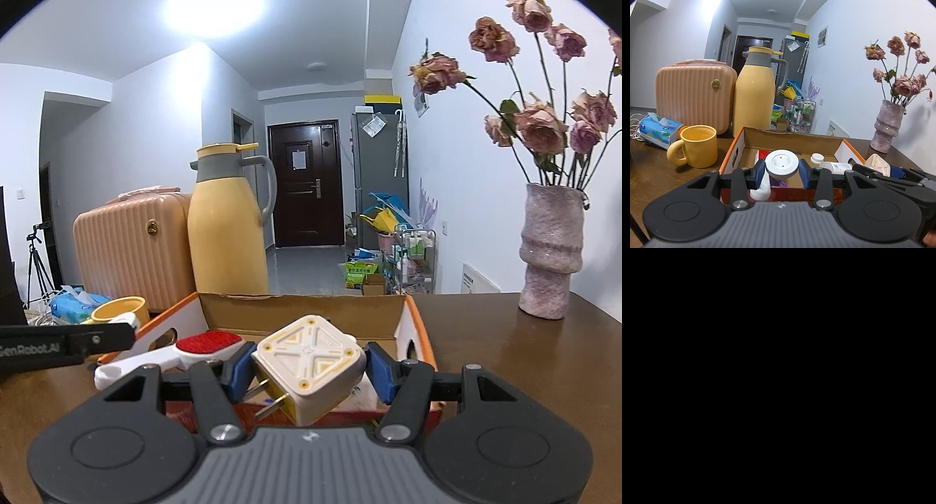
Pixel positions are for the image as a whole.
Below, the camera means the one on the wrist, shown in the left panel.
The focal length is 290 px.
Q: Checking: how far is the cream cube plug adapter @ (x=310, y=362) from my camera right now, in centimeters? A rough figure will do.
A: 12 cm.
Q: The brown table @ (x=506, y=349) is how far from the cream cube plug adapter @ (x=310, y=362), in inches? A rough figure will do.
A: 14 in.
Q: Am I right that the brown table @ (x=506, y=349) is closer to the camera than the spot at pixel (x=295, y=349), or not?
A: No.
